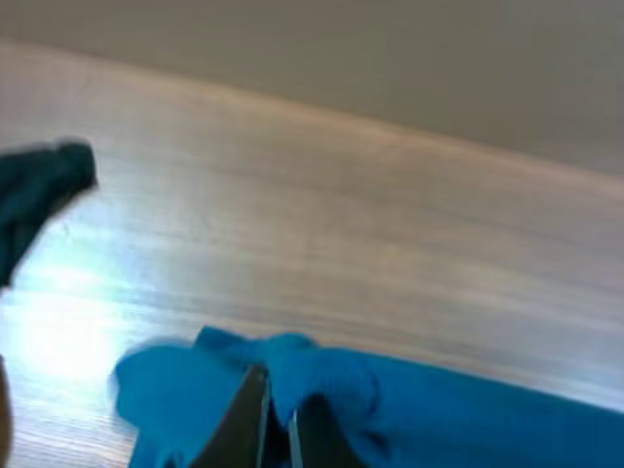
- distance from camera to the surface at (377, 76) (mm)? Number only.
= 403
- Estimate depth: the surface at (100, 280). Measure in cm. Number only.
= 38.1
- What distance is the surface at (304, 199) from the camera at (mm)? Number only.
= 436
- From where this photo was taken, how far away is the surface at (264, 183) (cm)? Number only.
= 43.5
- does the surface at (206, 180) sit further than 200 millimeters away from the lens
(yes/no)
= Yes.
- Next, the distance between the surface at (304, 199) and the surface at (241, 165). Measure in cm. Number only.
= 7.6
